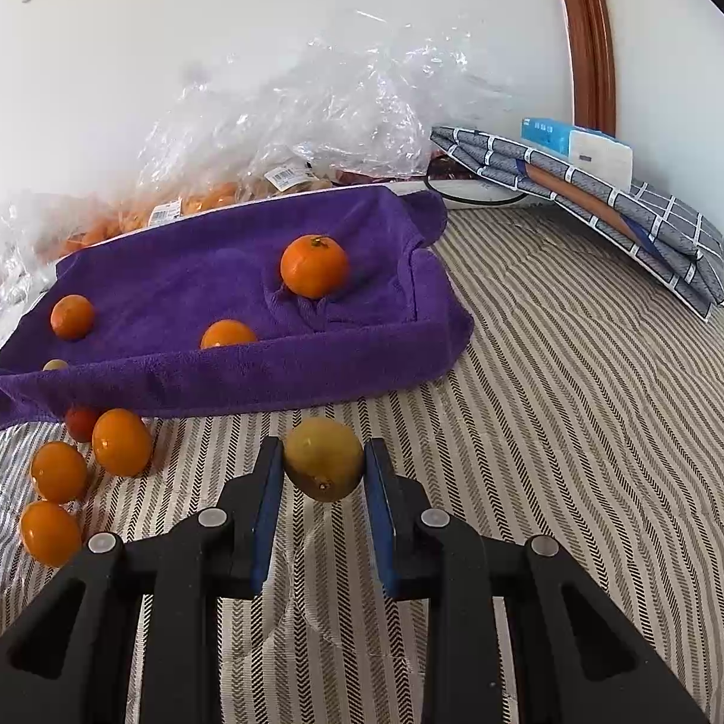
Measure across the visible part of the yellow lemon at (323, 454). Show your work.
Real size ≈ 2.8 cm
Edge pixels: (323, 416), (323, 502)
Size in pixels = 502 − 416 = 86 px
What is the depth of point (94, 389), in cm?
17.7
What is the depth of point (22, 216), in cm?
30.3
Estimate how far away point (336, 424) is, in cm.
11.8
